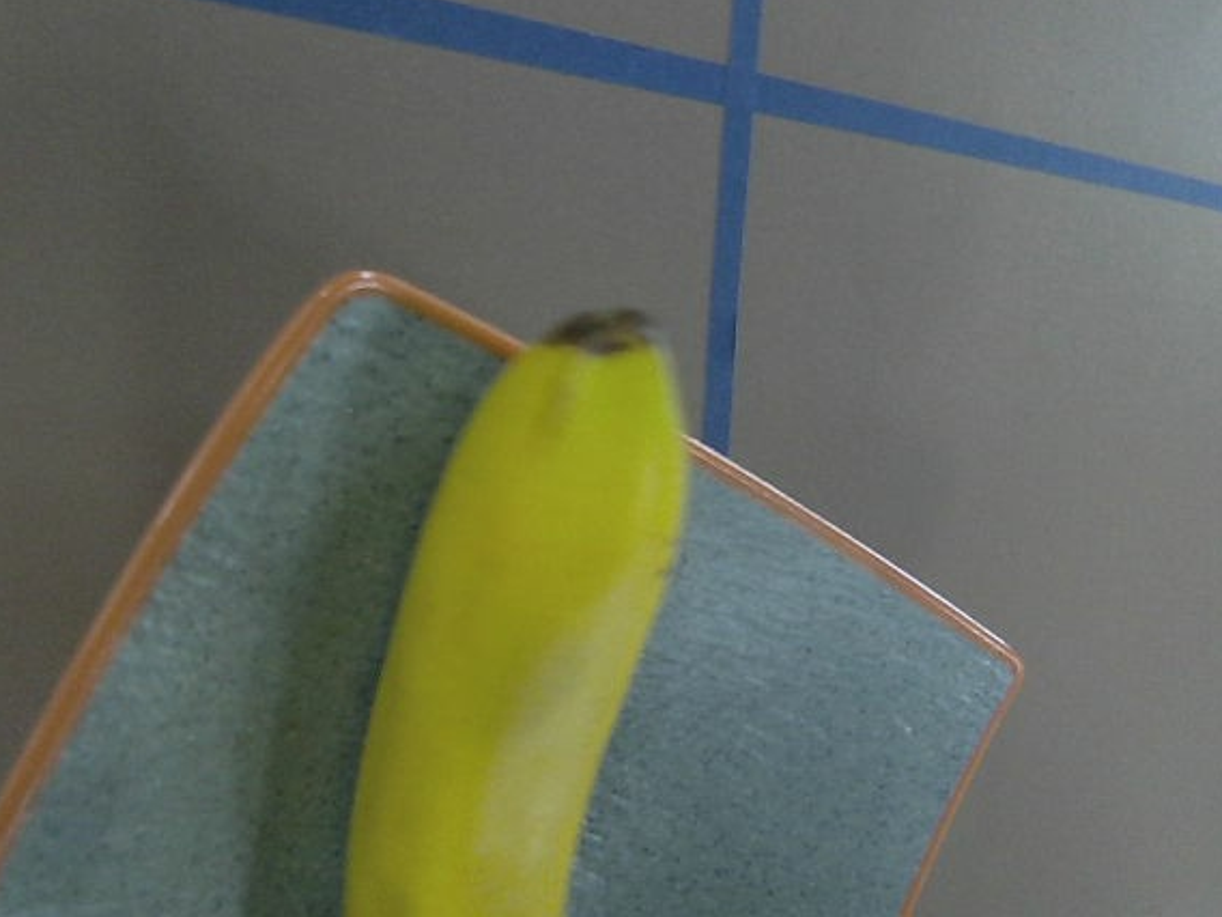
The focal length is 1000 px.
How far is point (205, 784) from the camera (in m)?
0.157
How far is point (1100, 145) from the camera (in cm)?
35.7
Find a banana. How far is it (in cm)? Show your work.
Location: (549, 534)
Edge pixels: (404, 587), (638, 660)
Span in pixels = √((638 - 404)² + (660 - 587)²) = 245 px
Actual span ≈ 4.1 cm
Depth = focal length · actual span / span in pixels = 1000 · 4.1 / 245 = 16.7 cm
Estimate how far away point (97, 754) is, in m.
0.142
